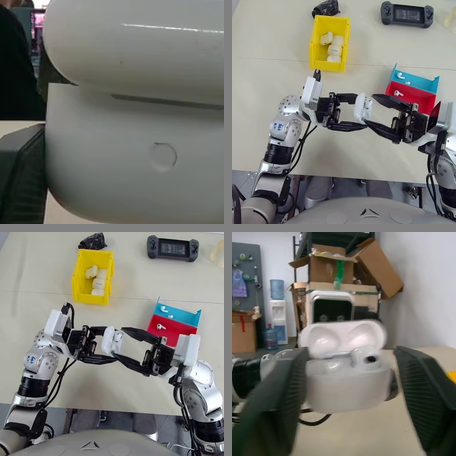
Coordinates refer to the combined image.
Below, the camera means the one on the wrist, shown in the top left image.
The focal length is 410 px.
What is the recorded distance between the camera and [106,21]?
0.07 metres

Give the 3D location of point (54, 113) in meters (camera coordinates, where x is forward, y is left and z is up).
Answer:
(0.091, 0.013, 0.000)

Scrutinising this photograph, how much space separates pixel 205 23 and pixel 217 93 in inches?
0.53

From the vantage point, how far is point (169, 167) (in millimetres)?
86

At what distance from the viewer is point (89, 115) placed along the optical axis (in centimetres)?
8.7

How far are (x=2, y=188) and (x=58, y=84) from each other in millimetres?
30

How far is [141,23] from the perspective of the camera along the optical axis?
2.92 inches

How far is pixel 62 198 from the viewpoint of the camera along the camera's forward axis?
0.09 metres

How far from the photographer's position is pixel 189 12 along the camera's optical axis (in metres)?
0.07

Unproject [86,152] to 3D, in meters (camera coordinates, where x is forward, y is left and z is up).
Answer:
(0.087, 0.005, -0.008)

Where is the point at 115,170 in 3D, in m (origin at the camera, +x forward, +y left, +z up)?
(0.087, -0.001, -0.012)

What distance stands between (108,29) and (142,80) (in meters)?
0.01

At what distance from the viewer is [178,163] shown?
85 millimetres

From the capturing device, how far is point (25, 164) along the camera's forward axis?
7.9 centimetres

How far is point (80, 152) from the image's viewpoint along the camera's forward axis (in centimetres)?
8.7

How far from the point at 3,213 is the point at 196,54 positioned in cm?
4.2
